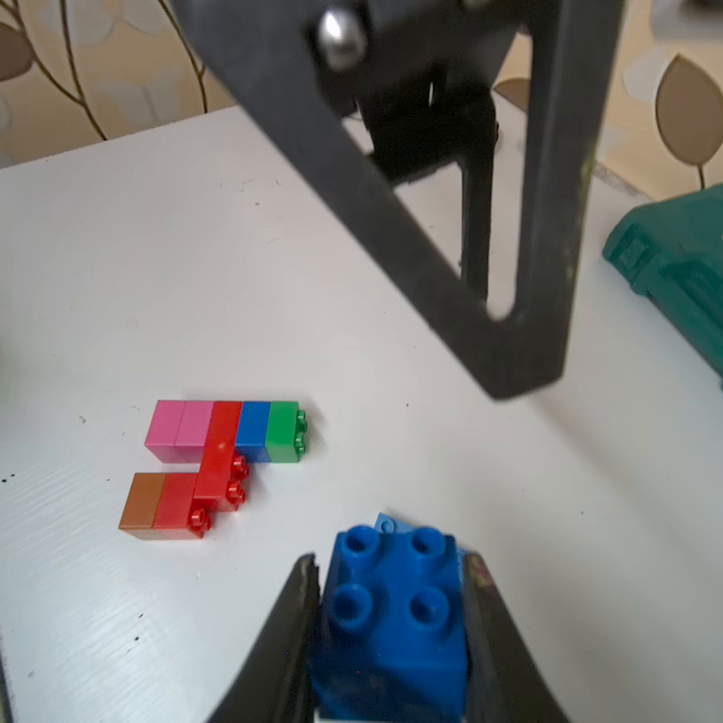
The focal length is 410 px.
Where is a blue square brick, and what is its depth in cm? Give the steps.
Location: (389, 646)
Endpoints: (318, 622), (462, 626)
Size in the image = sqrt((462 - 318)^2 + (626 - 622)^2) = 144 px
Actual size: about 2.8 cm
Depth = focal length * actual size / size in the image = 410 * 2.8 / 144 = 8.0 cm
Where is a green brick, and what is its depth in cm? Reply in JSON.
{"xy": [285, 445], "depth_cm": 27.7}
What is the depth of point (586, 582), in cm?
27.2
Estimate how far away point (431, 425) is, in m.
0.324
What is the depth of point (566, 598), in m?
0.266
